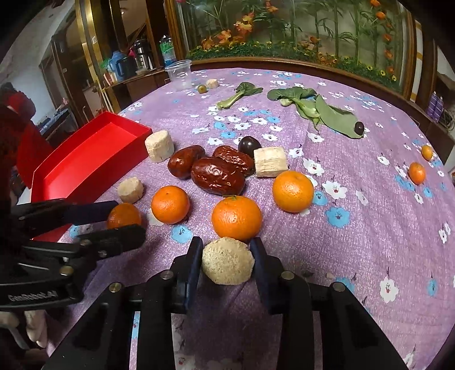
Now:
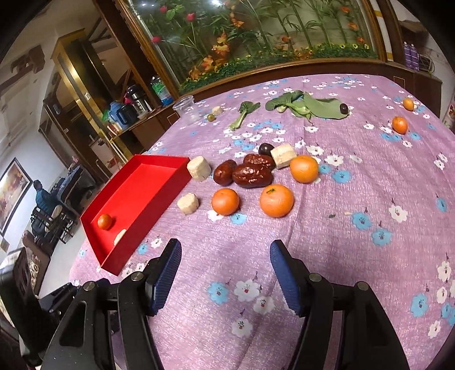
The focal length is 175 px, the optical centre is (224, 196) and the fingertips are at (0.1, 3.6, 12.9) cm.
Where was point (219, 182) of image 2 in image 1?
[174, 173]
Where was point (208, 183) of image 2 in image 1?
[163, 168]
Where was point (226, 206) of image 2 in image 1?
[168, 212]
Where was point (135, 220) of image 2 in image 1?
[72, 192]
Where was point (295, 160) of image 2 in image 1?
[284, 177]
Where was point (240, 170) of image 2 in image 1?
[203, 167]
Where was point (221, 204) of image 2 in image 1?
[162, 208]
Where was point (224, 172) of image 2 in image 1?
[183, 161]
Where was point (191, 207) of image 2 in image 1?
[131, 197]
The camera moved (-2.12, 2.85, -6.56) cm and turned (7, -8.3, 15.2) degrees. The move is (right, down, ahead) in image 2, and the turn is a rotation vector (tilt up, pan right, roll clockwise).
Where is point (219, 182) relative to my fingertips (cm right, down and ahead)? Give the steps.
In image 1: (174, 173)
Lens distortion: small
Corrected for the turn = (174, 173) rotated by (-7, 8.3, -15.2) degrees = (199, 205)
Parallax in y = 205 - 182 = 23 px
Pixels from centre = 205 - 196 = 9 px
Depth = (focal length * move down - pixels from centre * move ahead) / parallax = (175 * 2.85 - 9 * (-6.56)) / 23 = (498.75 - (-59.04)) / 23 = 557.79 / 23 = 24.3 cm
Right of the camera = (x - centre x) * depth / focal length = (219 - 224) * 24.3 / 175 = -0.7 cm
Down from the camera = (y - centre y) * depth / focal length = (182 - 196) * 24.3 / 175 = -1.9 cm
Offset = (right, down, depth) - fingertips = (-0.7, -1.9, 24.3) - (0.1, 3.6, 12.9) = (-0.8, -5.5, 11.4) cm
Would the fingertips close on that exact spot? no
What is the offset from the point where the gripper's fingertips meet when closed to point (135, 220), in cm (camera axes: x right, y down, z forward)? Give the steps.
In image 1: (72, 192)
Lens distortion: too large to triangulate
Estimated depth ≈ 23.5 cm
Right of the camera ≈ -13.4 cm
Down from the camera ≈ 3.6 cm
Offset = (right, down, depth) - fingertips = (-13.4, 3.6, 23.5) - (0.1, 3.6, 12.9) = (-13.5, 0.0, 10.6) cm
Would the fingertips close on that exact spot? no
